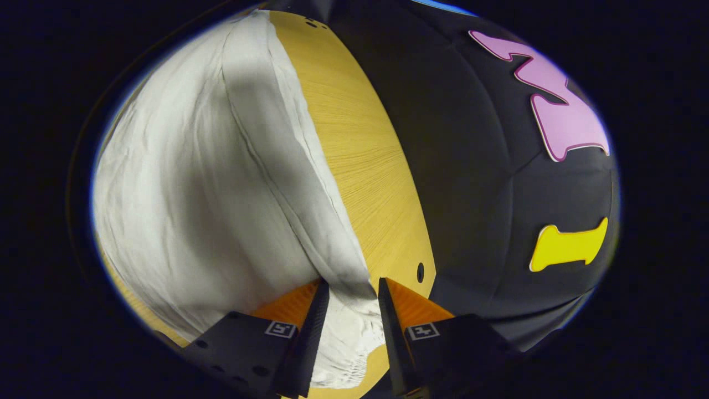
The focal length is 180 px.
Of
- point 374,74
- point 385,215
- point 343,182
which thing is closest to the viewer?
point 343,182

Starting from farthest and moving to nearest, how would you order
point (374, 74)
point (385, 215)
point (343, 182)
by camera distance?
point (374, 74) > point (385, 215) > point (343, 182)

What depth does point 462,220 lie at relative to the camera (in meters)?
0.43

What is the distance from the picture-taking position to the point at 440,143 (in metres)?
0.38

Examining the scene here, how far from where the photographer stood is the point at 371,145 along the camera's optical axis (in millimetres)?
297

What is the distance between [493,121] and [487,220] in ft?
0.93

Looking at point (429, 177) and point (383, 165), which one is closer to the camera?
point (383, 165)

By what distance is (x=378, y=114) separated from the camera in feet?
1.22

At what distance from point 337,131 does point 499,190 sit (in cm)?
38.6

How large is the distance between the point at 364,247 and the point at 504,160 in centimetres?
36.7

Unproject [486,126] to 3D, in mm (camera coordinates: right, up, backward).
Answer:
(284, 192, -273)

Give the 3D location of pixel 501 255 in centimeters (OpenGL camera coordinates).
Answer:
(43.0, -17.2, -37.0)

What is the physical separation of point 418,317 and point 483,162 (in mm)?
400

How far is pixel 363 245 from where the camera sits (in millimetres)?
215

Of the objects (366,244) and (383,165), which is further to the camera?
(383,165)

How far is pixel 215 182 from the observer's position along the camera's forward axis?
92mm

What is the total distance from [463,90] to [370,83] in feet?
0.88

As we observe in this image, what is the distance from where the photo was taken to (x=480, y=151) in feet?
1.03

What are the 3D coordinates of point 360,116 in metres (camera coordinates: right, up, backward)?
(0.009, 0.184, -0.291)

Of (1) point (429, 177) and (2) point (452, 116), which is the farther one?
(1) point (429, 177)

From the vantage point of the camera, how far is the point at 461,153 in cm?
34.9

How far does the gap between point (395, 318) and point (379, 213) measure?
0.20 m

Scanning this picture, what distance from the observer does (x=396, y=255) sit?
292 mm
